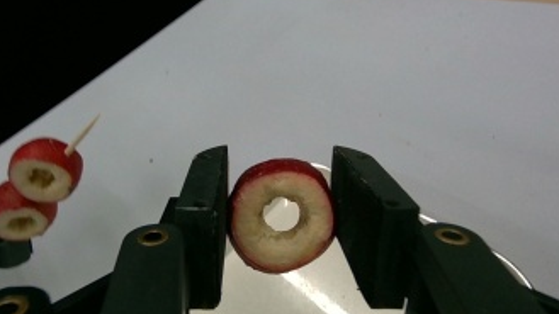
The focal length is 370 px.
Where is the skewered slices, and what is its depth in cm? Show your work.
Position in the image: (34, 190)
Edges: (45, 138), (45, 202)
Size in pixels = 202 - 138 = 64 px
Real size ≈ 3.2 cm
Distance = focal length · real size / size in pixels = 370 · 3.2 / 64 = 18.5 cm
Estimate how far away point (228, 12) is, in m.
0.479
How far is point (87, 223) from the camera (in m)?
0.292
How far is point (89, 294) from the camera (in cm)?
6.4
